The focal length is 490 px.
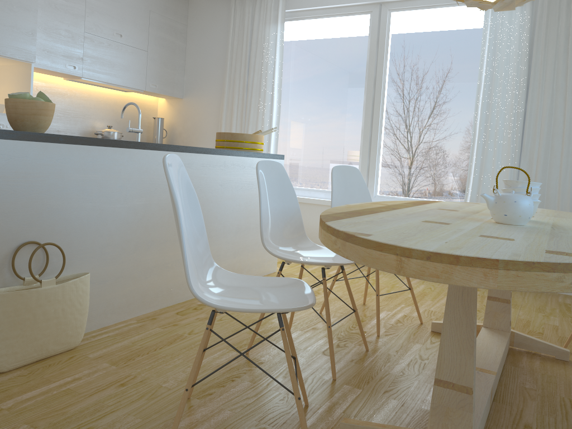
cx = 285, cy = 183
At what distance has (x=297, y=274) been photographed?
3967 millimetres

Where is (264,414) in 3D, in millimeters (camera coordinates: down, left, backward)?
(819, 76, -1755)

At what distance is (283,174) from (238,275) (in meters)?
0.85

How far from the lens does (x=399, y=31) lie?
465 centimetres

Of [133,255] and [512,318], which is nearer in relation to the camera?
[133,255]

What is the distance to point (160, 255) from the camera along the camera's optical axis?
282 centimetres

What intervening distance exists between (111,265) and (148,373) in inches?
27.4

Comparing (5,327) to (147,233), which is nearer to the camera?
(5,327)

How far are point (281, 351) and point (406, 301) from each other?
1.35 meters

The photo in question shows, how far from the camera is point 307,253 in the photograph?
2.45m

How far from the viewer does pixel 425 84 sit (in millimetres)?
4533

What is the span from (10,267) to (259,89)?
3.54 meters

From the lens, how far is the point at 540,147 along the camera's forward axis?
3.91 m

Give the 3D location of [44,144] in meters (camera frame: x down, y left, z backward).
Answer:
(-0.17, 1.04, -2.14)

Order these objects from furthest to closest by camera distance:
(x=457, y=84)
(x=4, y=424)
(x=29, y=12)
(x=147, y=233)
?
(x=457, y=84)
(x=29, y=12)
(x=147, y=233)
(x=4, y=424)

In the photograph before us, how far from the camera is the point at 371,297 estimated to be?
11.2 feet

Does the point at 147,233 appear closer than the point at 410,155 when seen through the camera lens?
Yes

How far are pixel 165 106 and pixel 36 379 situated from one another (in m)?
4.41

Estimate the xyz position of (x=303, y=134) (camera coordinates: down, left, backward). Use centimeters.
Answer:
(-50, -18, -515)

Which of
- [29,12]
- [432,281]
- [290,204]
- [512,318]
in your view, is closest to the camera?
[432,281]

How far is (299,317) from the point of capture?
2874 mm

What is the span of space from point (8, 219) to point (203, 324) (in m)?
1.11

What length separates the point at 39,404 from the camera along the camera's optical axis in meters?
1.71
